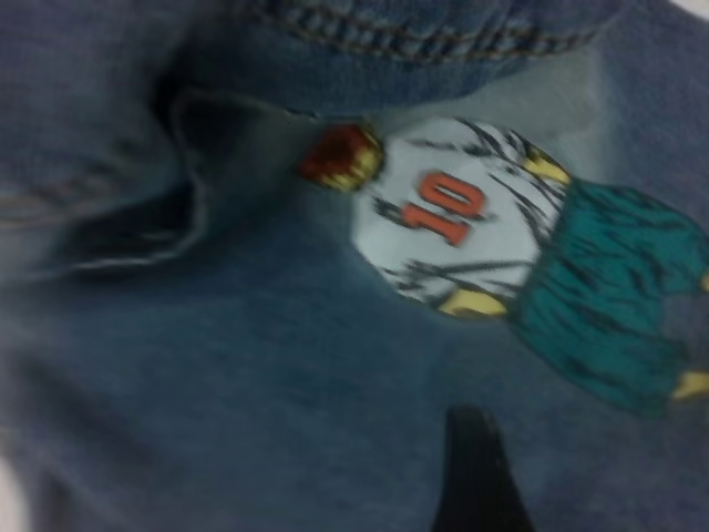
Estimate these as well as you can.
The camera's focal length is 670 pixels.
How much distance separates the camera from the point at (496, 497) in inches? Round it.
4 inches.
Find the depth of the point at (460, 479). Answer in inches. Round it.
4 inches.
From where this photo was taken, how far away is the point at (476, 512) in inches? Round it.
3 inches.
